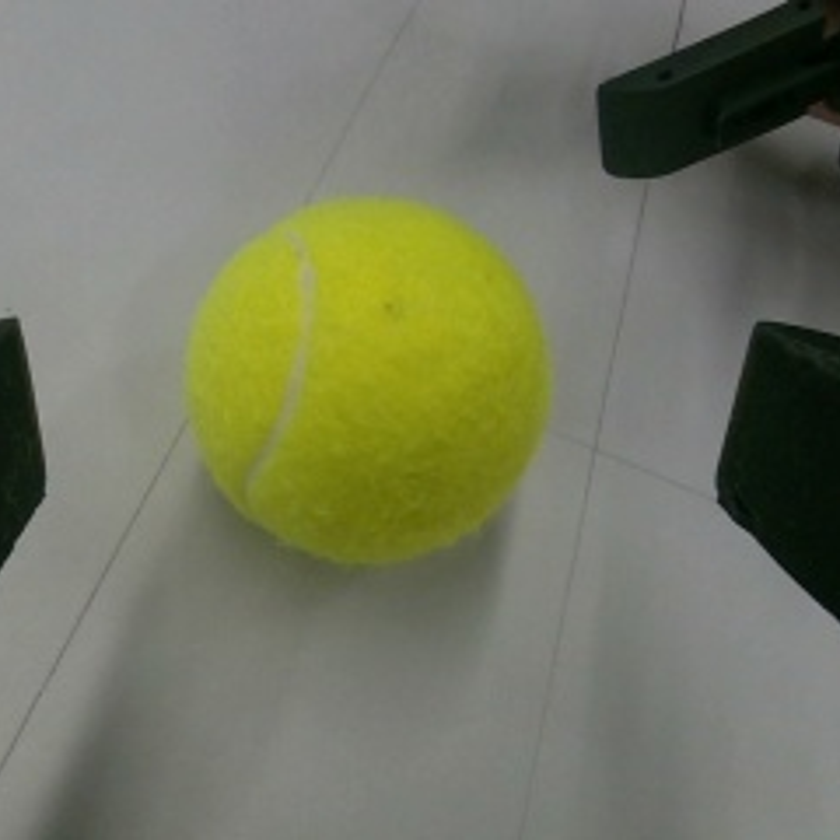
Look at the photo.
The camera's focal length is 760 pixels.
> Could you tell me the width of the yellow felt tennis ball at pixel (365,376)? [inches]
2.4 in, roughly.
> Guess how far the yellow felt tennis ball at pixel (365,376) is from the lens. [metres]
That's 0.111 m.
